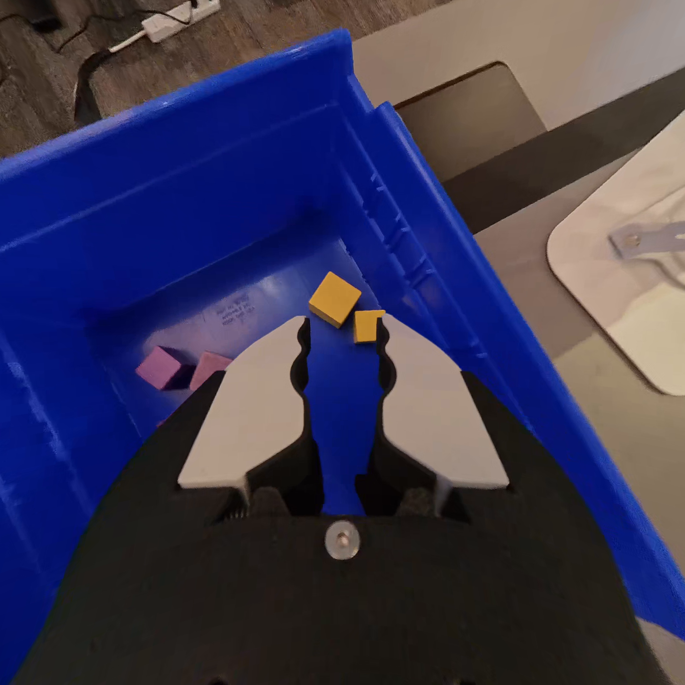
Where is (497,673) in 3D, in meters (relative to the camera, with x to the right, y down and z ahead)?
(0.020, 0.042, 0.036)

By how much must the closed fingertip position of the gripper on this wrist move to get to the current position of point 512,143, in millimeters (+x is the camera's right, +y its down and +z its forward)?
(138, -152, 92)

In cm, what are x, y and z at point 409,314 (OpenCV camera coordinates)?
(4.1, -1.7, 17.7)

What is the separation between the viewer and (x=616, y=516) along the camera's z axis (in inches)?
4.43

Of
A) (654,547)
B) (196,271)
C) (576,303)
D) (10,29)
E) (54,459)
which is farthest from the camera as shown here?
(10,29)

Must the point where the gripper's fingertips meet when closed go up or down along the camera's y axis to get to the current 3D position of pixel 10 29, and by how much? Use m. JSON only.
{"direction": "up", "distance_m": 0.996}

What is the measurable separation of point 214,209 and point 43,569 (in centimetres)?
17.3

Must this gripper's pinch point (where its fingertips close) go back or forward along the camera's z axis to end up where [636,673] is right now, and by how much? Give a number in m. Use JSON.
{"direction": "back", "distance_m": 0.104}

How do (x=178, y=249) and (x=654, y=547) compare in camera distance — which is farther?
(x=178, y=249)

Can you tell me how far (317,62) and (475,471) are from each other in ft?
0.520

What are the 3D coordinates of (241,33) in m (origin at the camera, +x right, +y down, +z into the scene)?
(-0.352, -1.079, 1.002)

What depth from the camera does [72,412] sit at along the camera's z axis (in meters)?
0.152

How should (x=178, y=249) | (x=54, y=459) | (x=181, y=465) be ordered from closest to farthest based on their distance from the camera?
(x=181, y=465) < (x=54, y=459) < (x=178, y=249)

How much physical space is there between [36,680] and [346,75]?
0.617 ft

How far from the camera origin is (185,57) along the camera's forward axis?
0.974 meters

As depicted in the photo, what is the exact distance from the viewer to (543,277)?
226mm

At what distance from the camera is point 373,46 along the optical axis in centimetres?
23.2

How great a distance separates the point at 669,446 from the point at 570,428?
0.202m

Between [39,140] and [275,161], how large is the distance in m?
1.300

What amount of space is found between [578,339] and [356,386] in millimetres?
178

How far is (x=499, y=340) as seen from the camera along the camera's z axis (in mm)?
122

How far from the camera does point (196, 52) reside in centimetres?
97.9

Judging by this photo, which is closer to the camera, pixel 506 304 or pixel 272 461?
pixel 272 461

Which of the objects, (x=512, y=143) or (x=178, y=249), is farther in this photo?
(x=512, y=143)

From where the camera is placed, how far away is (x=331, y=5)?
1.044m

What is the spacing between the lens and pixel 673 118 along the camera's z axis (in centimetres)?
25.1

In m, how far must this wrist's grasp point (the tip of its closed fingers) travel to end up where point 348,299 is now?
0.043
